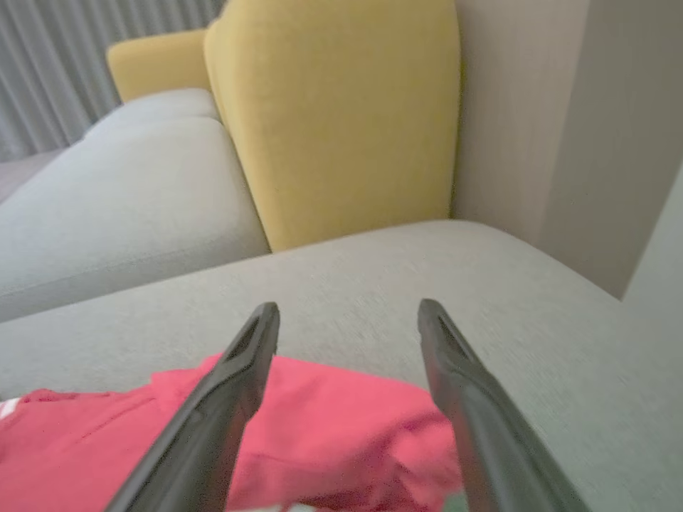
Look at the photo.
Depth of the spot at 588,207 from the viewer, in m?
0.467
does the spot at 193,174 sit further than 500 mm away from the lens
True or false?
True.
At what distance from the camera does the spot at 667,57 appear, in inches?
15.6
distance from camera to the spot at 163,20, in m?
2.984
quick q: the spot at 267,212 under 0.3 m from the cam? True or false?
False.
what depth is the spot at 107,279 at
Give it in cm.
50.3
